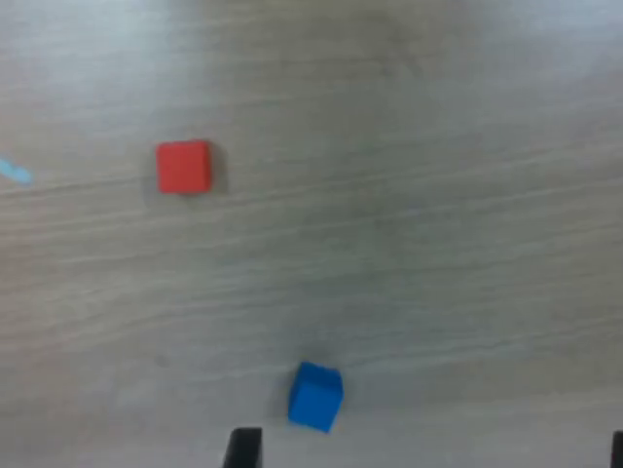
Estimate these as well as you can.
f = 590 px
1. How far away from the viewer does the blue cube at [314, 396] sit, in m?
0.332m
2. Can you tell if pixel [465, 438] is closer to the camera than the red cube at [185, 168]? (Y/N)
N
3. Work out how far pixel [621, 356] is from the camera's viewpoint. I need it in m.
0.360m
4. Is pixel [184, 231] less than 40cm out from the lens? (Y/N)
Y
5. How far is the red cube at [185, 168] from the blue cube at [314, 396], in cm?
14.3cm
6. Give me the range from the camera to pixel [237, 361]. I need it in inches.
14.0in
